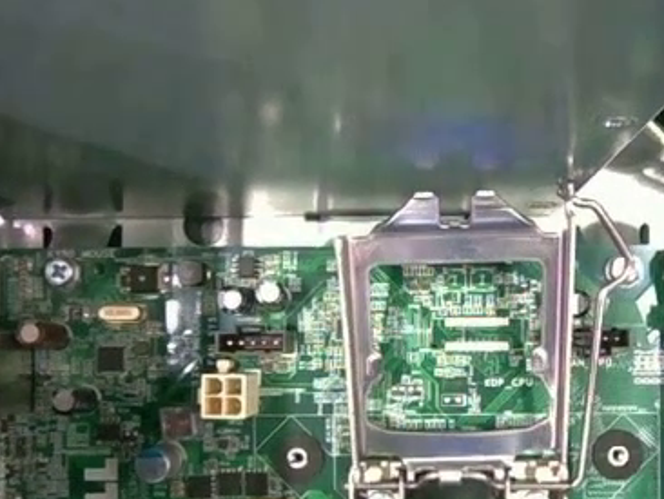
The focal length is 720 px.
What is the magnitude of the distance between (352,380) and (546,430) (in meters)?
0.046

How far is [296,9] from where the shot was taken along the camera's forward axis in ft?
0.237

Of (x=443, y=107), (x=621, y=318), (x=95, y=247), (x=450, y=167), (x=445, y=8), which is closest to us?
(x=445, y=8)

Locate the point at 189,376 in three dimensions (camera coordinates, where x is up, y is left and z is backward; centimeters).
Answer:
(-3.0, 3.3, -17.3)

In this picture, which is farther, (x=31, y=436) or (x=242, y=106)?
(x=31, y=436)

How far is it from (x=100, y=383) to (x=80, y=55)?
10.8 cm

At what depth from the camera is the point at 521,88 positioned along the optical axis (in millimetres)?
90

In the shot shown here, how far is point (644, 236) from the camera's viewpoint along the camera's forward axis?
0.561 ft

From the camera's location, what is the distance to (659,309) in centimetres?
16.0

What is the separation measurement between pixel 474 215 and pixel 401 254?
0.017m

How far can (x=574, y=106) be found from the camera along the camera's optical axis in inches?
3.75

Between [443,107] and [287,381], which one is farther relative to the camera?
[287,381]

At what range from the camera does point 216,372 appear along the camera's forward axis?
0.563 feet

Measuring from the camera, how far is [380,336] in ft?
0.553

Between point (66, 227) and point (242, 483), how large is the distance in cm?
7.7

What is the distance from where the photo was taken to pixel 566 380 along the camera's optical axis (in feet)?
0.481

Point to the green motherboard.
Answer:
[120, 478]

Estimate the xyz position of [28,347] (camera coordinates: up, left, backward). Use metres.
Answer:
(-0.023, 0.070, -0.176)
